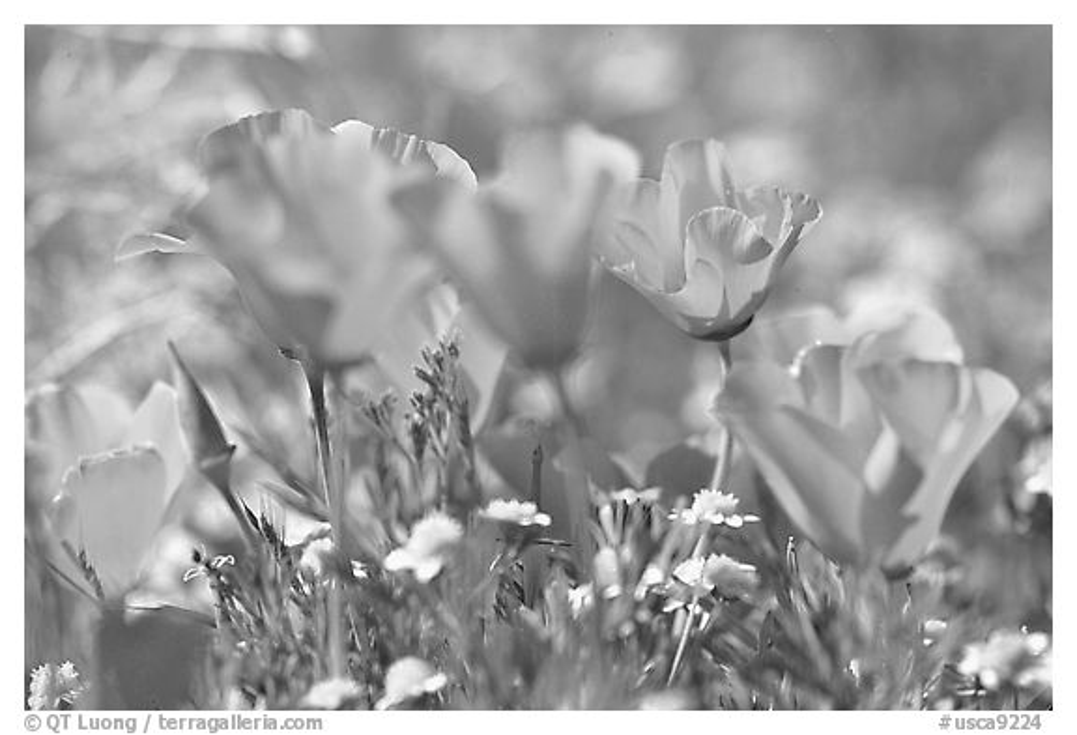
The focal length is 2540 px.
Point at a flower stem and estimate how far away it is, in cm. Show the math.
Location: (331, 505)
Edge pixels: (316, 367), (343, 674)
Size in pixels = sqrt((343 - 316)^2 + (674 - 367)^2) = 308 px
Physical size: about 5.7 cm
Depth = focal length * physical size / size in pixels = 2540 * 5.7 / 308 = 47.0 cm
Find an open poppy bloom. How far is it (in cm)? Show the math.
Location: (315, 227)
Edge pixels: (202, 152), (412, 294)
Size in pixels = sqrt((412 - 202)^2 + (294 - 152)^2) = 254 px
Physical size: about 4.5 cm
Depth = focal length * physical size / size in pixels = 2540 * 4.5 / 254 = 45.0 cm
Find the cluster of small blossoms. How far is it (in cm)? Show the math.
Location: (1010, 661)
Edge pixels: (958, 664), (1049, 659)
Size in pixels = sqrt((1049 - 958)^2 + (664 - 659)^2) = 91 px
Physical size: about 1.7 cm
Depth = focal length * physical size / size in pixels = 2540 * 1.7 / 91 = 47.5 cm
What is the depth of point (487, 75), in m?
0.658
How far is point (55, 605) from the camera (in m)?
0.515
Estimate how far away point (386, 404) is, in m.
0.485
